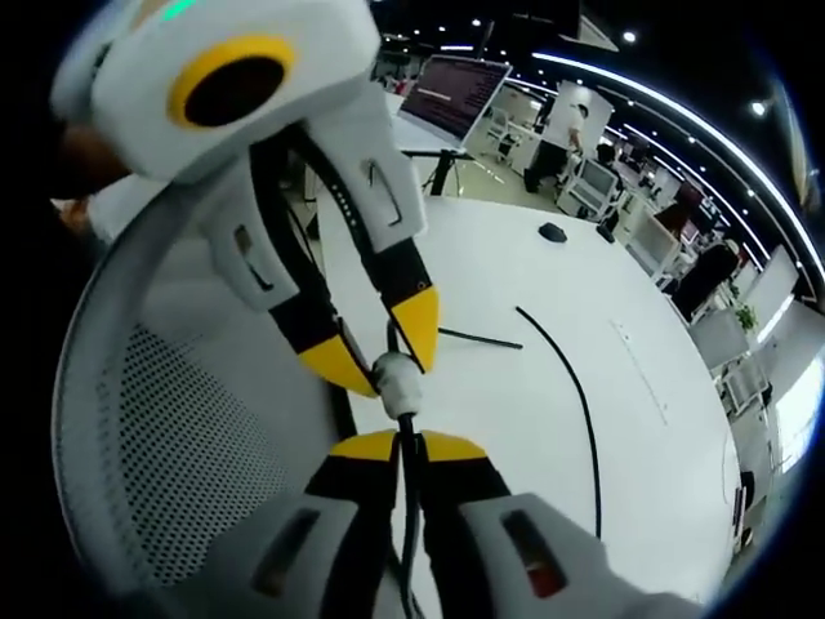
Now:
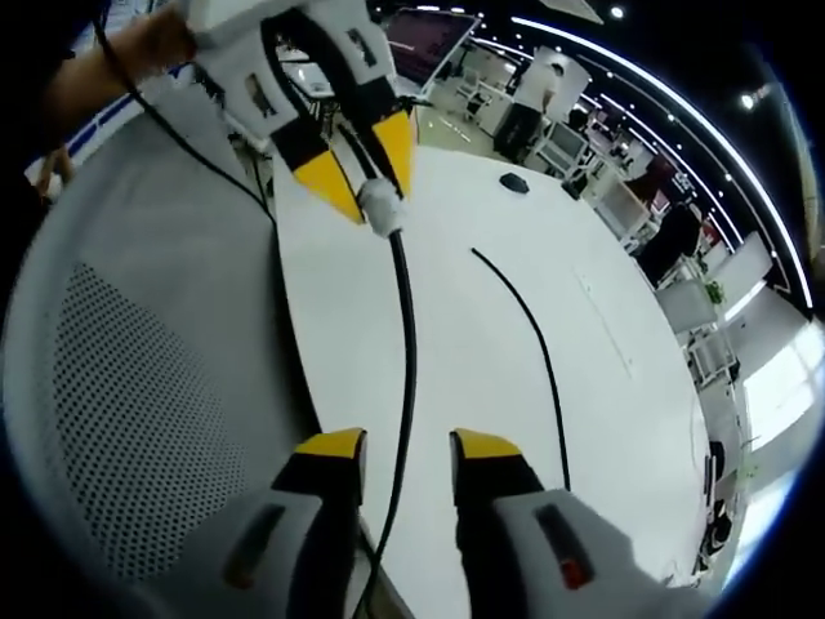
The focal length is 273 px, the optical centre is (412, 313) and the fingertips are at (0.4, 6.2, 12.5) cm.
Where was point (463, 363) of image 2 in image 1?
[508, 421]
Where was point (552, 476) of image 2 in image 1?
[582, 516]
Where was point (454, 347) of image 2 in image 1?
[499, 407]
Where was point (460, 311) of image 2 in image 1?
[506, 371]
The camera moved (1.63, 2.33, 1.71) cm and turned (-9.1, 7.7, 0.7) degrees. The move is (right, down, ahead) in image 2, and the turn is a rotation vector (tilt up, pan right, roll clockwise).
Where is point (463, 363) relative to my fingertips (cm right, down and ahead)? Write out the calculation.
Same point in image 1: (508, 421)
Lens distortion: small
Without the rotation = (508, 421) rotated by (9.1, -7.7, -0.7) degrees = (466, 370)
Shift in y = 370 − 363 = 7 px, too small to triangulate
Depth ≈ 31.6 cm
Right of the camera = (x − centre x) × depth / focal length = (463 − 412) × 31.6 / 273 = 5.9 cm
Down from the camera = (y − centre y) × depth / focal length = (363 − 313) × 31.6 / 273 = 5.8 cm
Offset = (right, down, depth) − fingertips = (5.9, 5.8, 31.6) − (0.4, 6.2, 12.5) = (5.5, -0.4, 19.1) cm
Between the fingers? no
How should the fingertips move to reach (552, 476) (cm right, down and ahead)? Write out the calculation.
Same point in image 1: (582, 516)
Lens distortion: too large to triangulate
Depth ≈ 26.7 cm
Right of the camera ≈ 17.8 cm
Down from the camera ≈ 20.8 cm
Offset = (right, down, depth) − fingertips = (17.8, 20.8, 26.7) − (0.4, 6.2, 12.5) = (17.4, 14.6, 14.2) cm
Between the fingers? no
